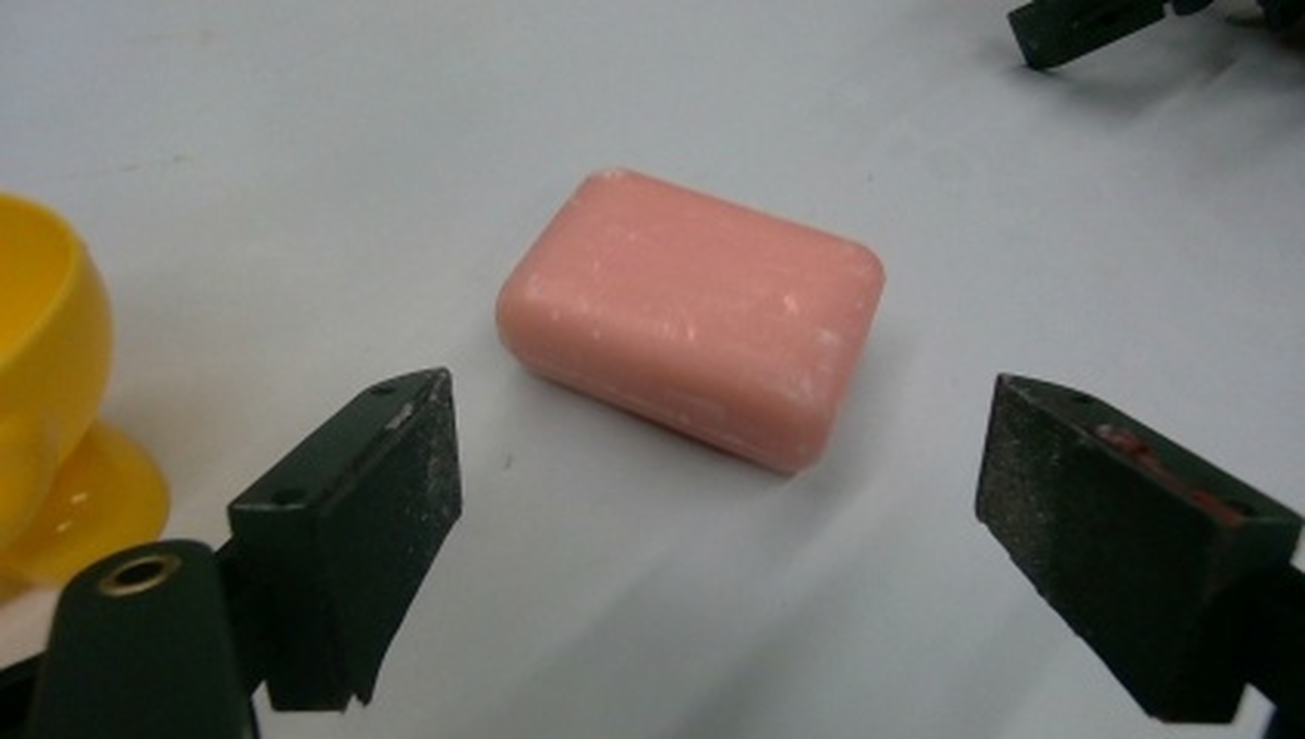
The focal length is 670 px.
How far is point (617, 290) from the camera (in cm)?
14.1
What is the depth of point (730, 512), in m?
0.145
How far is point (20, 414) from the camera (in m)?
0.102
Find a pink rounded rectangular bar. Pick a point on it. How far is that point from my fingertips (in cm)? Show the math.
Where the fingertips would meet: pixel (709, 414), depth ≈ 11.4 cm
Pink rounded rectangular bar: pixel (694, 315), depth ≈ 13.8 cm
Forward = object depth − fingertip depth = 13.8 − 11.4 = 2.4 cm
Right of the fingertips ≈ -0.1 cm
Down from the fingertips ≈ -1.9 cm
Straight-line distance = √(forward² + right² + down²) = √(2.4² + (-0.1)² + (-1.9)²) = 3.1 cm
